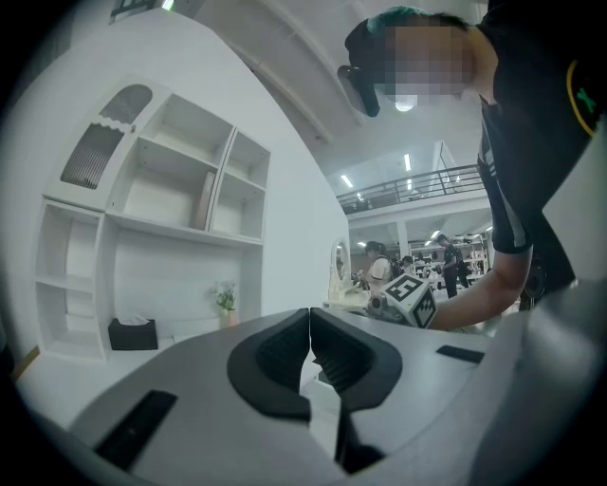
farther from camera: the spot at column 223, row 201 or the spot at column 332, row 154? Answer: Probably the spot at column 332, row 154.
Find the real distance, not the image one, between the spot at column 219, row 133 and the spot at column 337, row 231. Give it in metres. Round it. Answer: My estimate is 2.1 metres.
Report the point-to-point distance between the spot at column 332, row 154 and the spot at column 314, row 175. Give it in metres. Round it. Answer: ~3.2 metres
Which object lies further away from the lens, the spot at column 381, row 126 or the spot at column 314, row 175? Answer: Probably the spot at column 381, row 126.
